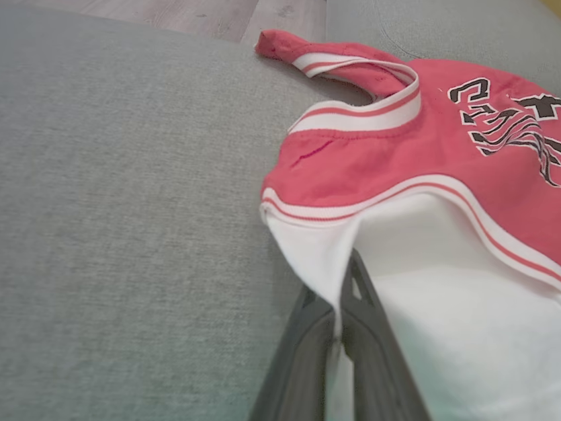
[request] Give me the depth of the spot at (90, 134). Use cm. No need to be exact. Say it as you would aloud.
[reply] Eighteen centimetres.
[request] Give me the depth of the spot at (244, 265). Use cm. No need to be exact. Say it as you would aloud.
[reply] Fourteen centimetres.
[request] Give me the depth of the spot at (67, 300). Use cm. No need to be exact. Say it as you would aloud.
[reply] Twelve centimetres.
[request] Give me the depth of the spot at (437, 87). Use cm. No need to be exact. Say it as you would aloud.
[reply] Twenty-six centimetres.
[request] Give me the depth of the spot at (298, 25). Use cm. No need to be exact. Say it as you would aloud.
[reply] One hundred twenty-five centimetres.
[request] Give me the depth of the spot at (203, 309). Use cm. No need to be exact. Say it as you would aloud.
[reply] Twelve centimetres.
